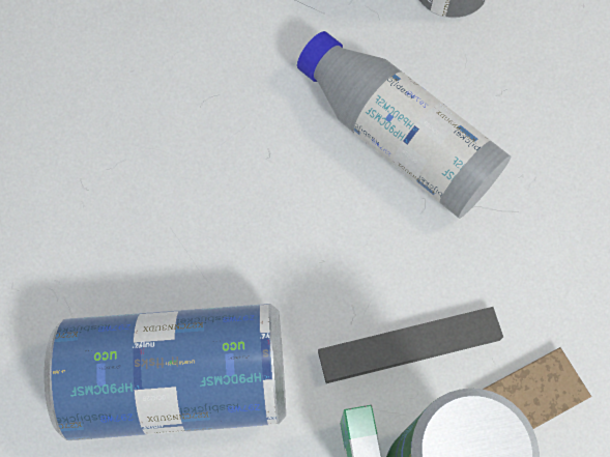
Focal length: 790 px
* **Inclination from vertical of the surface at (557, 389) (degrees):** 90°
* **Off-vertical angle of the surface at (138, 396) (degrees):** 58°
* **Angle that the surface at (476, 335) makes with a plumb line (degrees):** 90°
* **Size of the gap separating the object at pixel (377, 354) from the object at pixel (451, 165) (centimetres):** 6 centimetres
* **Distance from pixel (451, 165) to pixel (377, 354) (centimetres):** 12 centimetres
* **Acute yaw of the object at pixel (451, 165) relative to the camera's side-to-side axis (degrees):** 43°
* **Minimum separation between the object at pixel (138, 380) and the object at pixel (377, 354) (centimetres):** 2 centimetres
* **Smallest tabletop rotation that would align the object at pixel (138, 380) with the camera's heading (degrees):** 86°
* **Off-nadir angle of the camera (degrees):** 21°
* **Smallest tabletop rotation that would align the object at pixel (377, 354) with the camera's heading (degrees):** 77°
